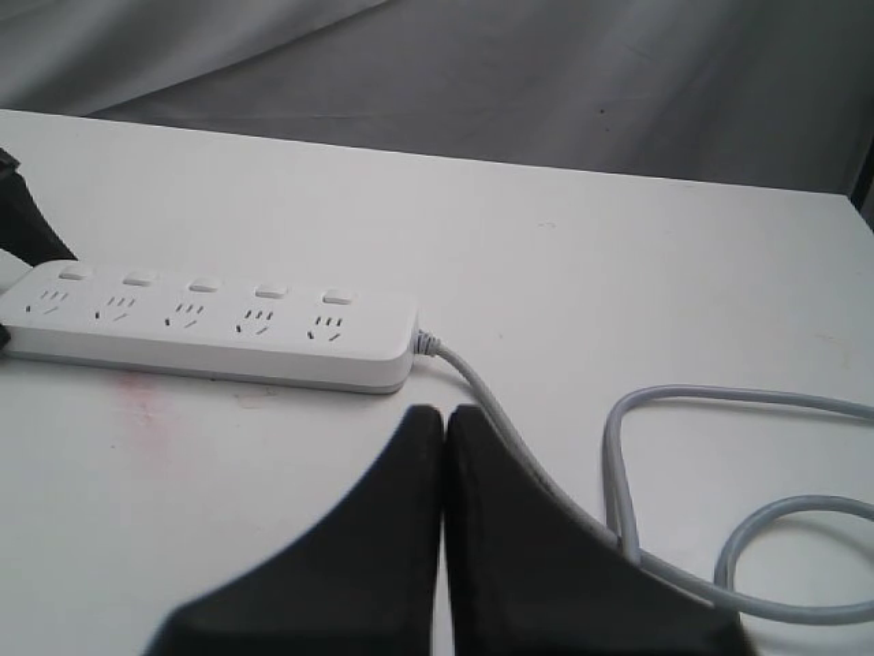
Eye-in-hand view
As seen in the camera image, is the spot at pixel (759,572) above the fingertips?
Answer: No.
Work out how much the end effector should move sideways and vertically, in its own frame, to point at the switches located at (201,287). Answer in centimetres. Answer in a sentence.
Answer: To line the gripper up with the switches located at (201,287) in its own frame, it should move 14.6 cm to the left and 6.7 cm down.
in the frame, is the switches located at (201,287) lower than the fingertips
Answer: No.
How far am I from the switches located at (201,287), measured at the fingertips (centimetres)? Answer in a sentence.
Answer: The switches located at (201,287) sits 34.3 cm from the gripper's fingertips.
